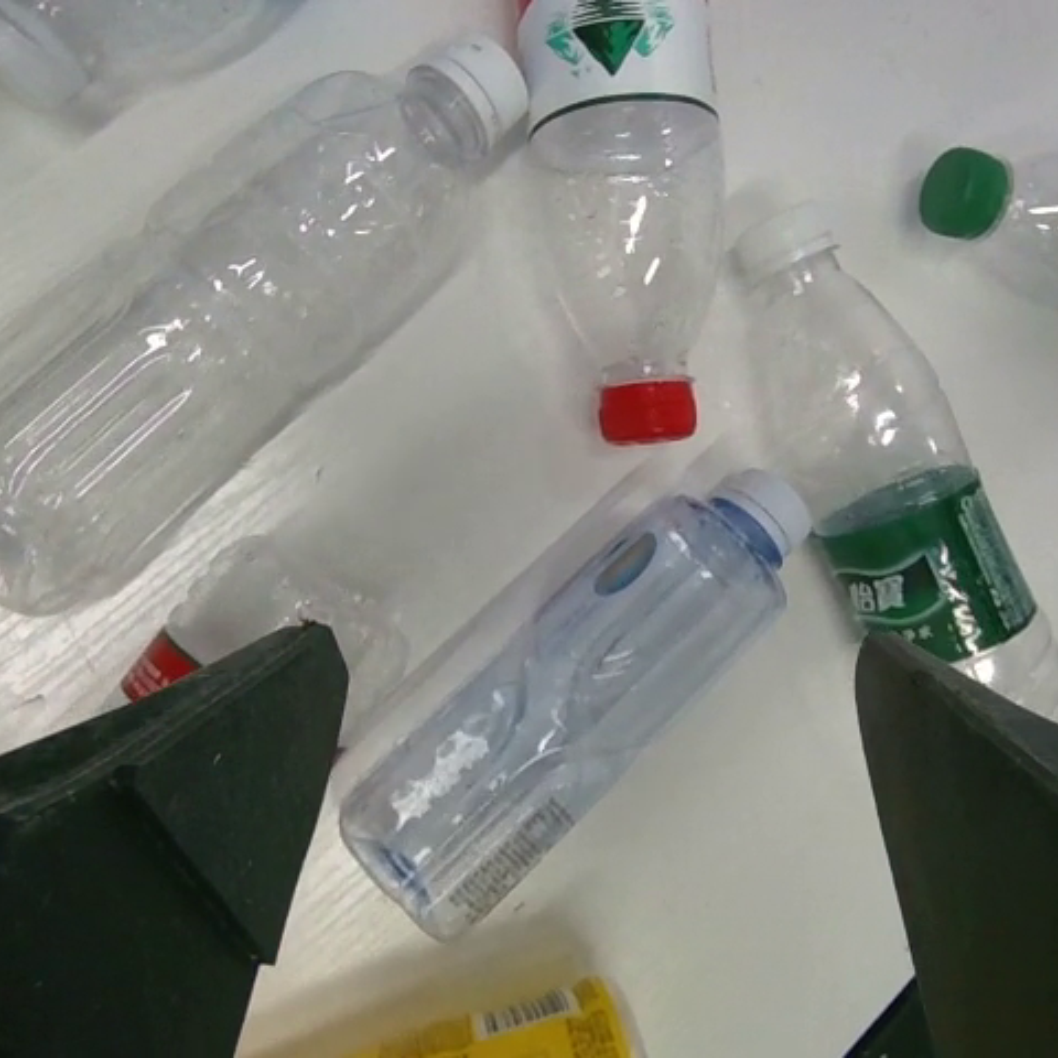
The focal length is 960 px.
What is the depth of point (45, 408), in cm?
24.8
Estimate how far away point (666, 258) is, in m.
0.304
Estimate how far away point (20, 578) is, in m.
0.241
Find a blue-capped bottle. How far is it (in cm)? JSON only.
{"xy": [486, 783], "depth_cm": 29.0}
